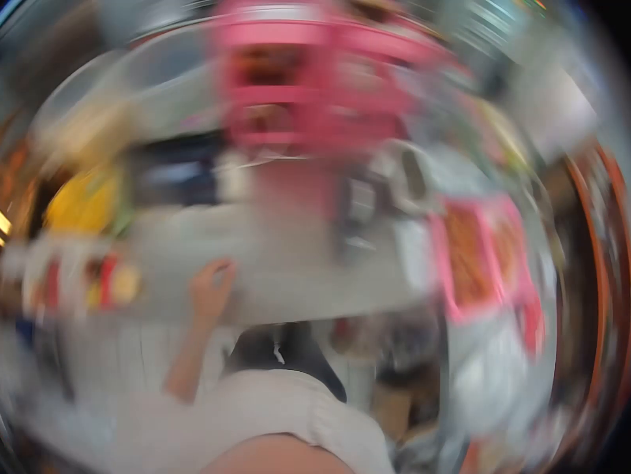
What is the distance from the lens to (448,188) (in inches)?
20.17

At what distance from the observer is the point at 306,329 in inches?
46.88

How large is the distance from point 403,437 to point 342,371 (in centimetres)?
51.7

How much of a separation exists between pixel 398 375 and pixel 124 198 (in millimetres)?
1139

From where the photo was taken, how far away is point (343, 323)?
2.455 feet

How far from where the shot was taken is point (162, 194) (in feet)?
1.545

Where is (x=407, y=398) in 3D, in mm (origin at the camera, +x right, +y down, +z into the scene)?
(400, 652, 783)

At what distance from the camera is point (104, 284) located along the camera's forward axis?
0.359 metres

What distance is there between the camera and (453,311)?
0.473 m

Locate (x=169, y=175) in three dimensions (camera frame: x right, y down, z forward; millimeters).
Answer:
(-335, -147, 479)

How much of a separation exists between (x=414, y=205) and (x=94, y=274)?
700 mm

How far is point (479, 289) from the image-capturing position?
49.6 centimetres

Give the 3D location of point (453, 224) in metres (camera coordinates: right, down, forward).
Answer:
(0.336, -0.031, 0.518)

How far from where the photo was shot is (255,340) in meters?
1.116

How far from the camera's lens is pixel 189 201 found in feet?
1.607
